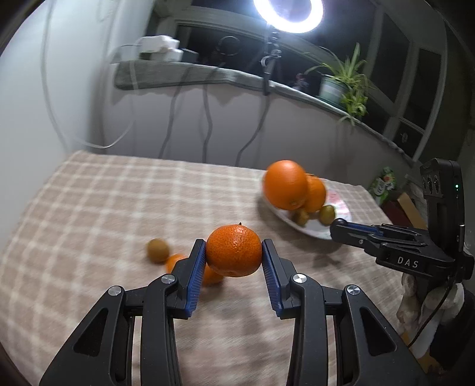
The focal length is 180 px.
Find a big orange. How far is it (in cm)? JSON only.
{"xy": [284, 183], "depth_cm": 22.2}
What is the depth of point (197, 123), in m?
0.48
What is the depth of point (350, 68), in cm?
46.6
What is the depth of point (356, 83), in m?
0.43
